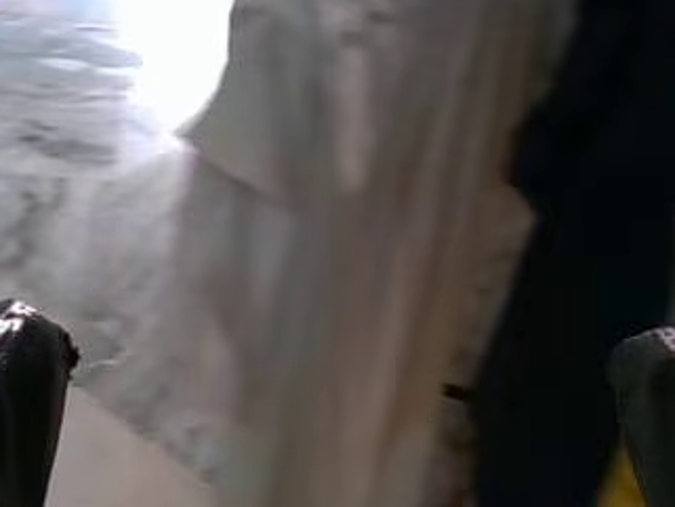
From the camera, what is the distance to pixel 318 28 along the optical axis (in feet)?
1.33

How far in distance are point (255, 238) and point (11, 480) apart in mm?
369

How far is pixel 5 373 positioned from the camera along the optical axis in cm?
7.9

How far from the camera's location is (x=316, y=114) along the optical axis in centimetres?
41.6

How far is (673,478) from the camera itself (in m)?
0.09

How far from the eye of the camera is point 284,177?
425mm

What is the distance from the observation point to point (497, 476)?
85.0 cm

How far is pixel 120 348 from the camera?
3.730ft

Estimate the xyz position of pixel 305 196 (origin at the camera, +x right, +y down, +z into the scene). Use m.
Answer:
(-0.017, -0.028, 0.434)

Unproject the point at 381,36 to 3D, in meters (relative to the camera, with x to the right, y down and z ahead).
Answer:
(0.021, -0.105, 0.428)

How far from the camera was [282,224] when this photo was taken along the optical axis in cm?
44.0

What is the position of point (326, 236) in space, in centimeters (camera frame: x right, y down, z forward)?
(-0.6, -0.8, 45.2)

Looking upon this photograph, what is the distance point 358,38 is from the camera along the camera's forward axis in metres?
0.42
